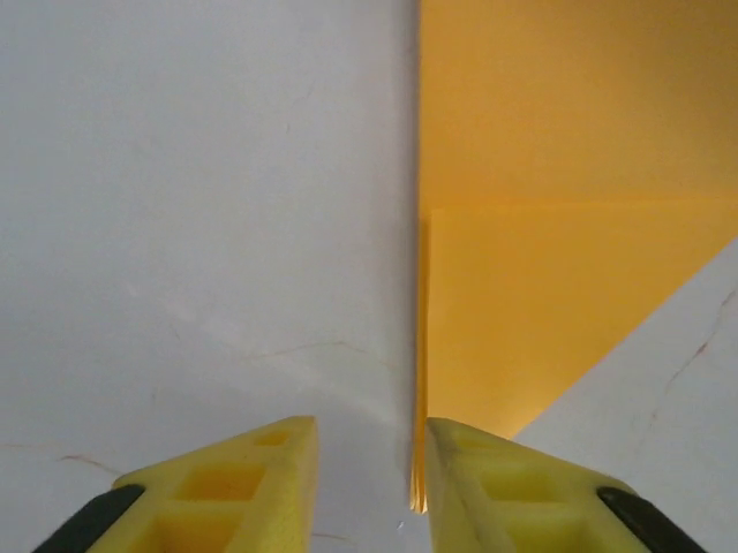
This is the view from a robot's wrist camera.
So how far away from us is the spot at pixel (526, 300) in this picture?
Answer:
Depth: 0.130 m.
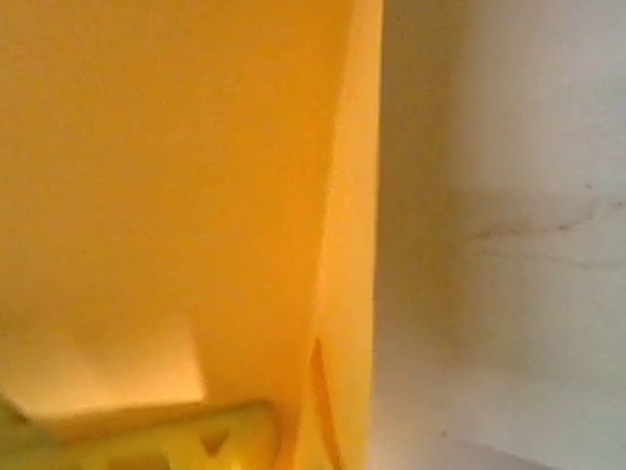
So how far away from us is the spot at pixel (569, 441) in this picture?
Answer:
Depth: 0.096 m.
